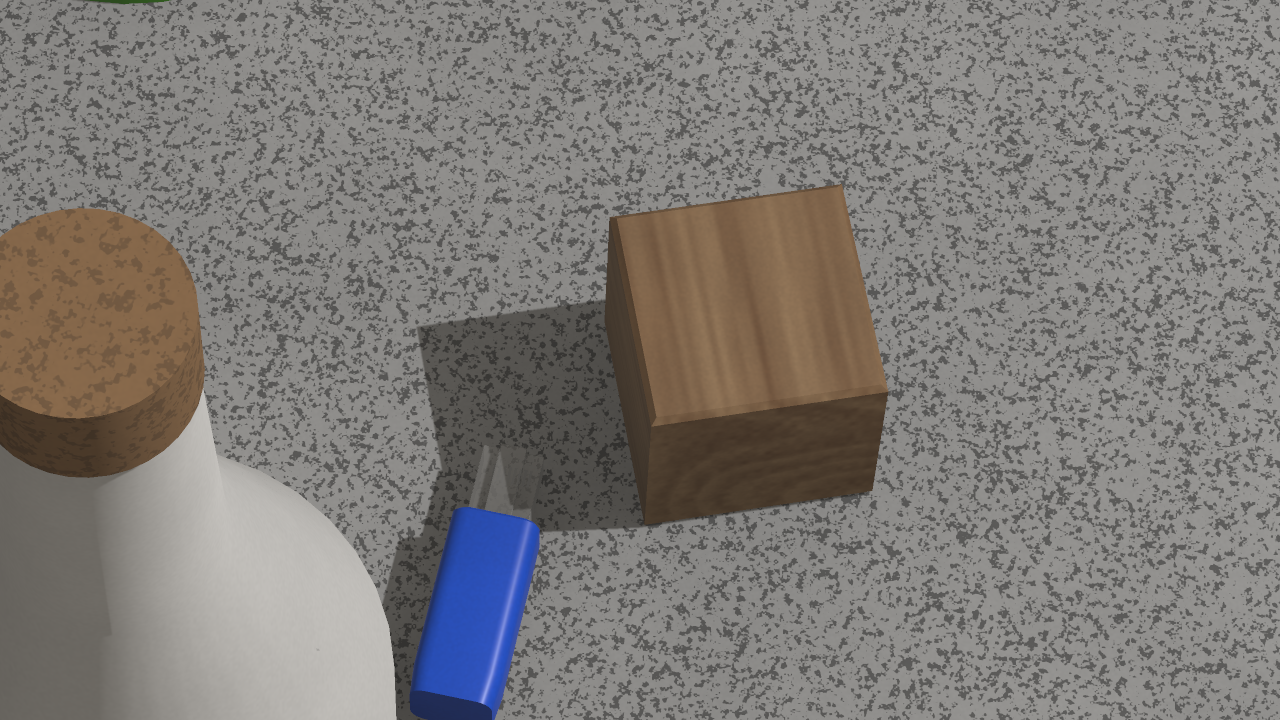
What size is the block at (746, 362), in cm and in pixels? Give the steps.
Real size: about 6.0 cm
Opposite edges: (723, 201), (768, 505)
Size in the image = sqrt((768 - 723)^2 + (505 - 201)^2) = 307 px
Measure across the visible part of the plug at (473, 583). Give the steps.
Real size: about 1.7 cm
Opposite edges: (437, 574), (526, 596)
Size in the image = sqrt((526 - 437)^2 + (596 - 574)^2) = 92 px
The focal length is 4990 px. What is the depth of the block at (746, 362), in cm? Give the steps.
Depth = focal length * real size / size in the image = 4990 * 6.0 / 307 = 97.5 cm
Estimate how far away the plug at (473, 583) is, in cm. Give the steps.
Depth = focal length * real size / size in the image = 4990 * 1.7 / 92 = 92.2 cm
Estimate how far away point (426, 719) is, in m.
0.931
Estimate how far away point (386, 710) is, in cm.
72.9
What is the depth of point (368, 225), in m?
0.979
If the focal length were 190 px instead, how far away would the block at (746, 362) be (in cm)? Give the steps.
Depth = focal length * real size / size in the image = 190 * 6.0 / 307 = 3.7 cm
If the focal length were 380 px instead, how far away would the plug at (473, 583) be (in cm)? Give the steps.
Depth = focal length * real size / size in the image = 380 * 1.7 / 92 = 7.0 cm
